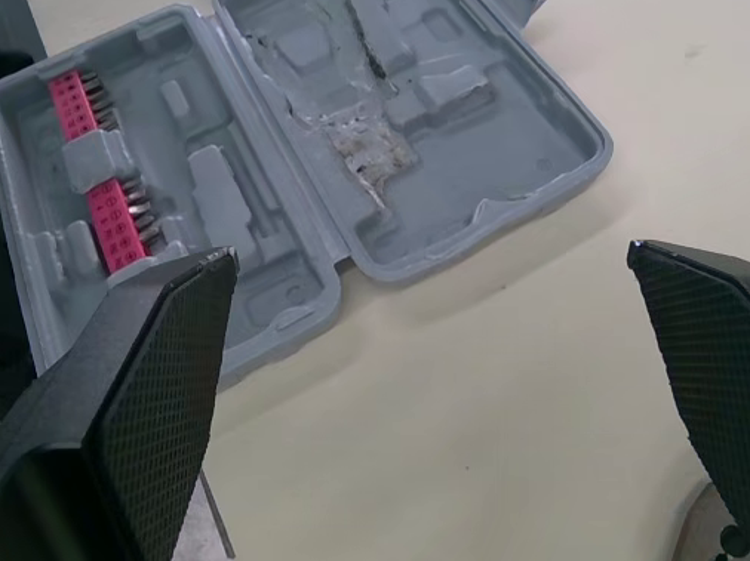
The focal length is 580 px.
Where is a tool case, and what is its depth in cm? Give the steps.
Location: (362, 110)
Edges: (17, 275), (529, 47)
Size in the image = √((529 − 17)² + (275 − 47)²) = 560 px
Actual size ≈ 24.7 cm
Distance from the camera = focal length × actual size ÷ size in the image = 580 × 24.7 ÷ 560 = 25.6 cm
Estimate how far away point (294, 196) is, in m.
0.25
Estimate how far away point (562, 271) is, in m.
0.24
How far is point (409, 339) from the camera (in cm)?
23.5
